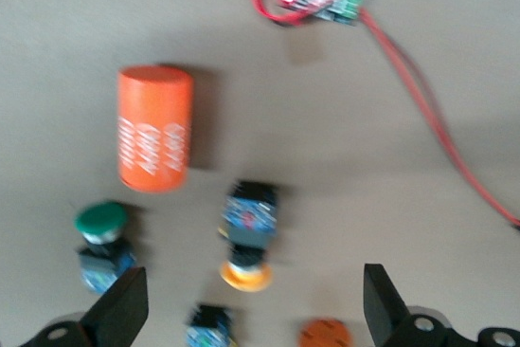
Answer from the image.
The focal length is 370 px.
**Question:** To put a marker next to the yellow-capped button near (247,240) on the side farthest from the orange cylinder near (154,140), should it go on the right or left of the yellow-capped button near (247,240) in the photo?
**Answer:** Right

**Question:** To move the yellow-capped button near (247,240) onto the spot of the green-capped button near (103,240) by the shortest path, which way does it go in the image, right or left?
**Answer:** Left

